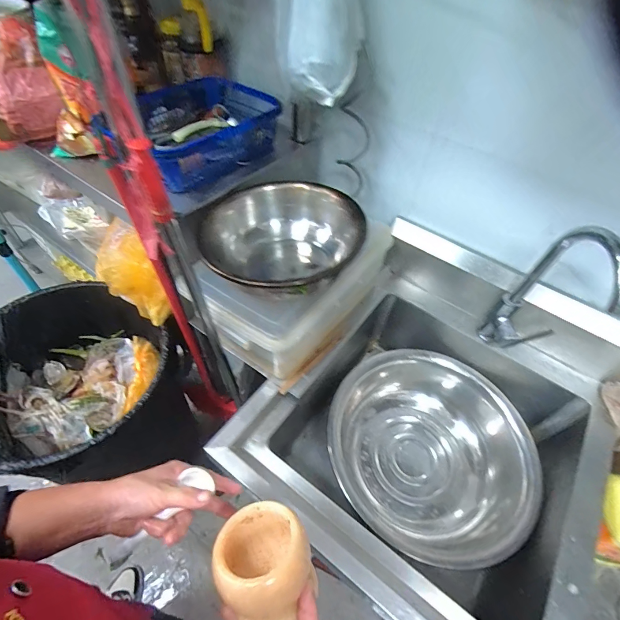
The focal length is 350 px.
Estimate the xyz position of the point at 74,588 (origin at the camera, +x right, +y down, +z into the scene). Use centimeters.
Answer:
(-19.7, 23.2, 29.4)

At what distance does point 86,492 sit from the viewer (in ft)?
1.26

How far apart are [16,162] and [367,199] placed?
45.41 inches

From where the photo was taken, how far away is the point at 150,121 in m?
0.83

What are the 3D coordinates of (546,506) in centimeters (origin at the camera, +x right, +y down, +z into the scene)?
(47.2, 39.2, 70.9)

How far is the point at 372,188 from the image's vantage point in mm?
905

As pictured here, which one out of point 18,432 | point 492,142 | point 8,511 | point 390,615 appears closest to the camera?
point 8,511

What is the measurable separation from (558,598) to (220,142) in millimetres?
1000

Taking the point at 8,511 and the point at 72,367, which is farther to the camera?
the point at 72,367

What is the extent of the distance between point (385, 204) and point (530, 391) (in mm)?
617

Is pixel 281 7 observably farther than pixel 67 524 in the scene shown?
Yes

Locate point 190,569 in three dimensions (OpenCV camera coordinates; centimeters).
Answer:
(-39.8, 86.4, 117.7)

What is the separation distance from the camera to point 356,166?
853 millimetres

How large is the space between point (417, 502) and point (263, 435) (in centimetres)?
46.0

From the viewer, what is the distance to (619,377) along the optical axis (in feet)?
2.66

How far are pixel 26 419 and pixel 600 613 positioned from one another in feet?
4.57

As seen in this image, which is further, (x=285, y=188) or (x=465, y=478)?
(x=465, y=478)

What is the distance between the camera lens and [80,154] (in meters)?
0.76

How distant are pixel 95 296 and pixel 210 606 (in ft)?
3.38

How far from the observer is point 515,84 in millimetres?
671

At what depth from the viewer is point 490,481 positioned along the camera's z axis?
0.80 meters

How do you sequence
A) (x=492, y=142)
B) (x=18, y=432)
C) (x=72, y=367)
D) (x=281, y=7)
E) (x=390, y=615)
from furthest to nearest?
(x=72, y=367) > (x=18, y=432) > (x=492, y=142) > (x=281, y=7) > (x=390, y=615)

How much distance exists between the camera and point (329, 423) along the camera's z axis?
0.82 meters
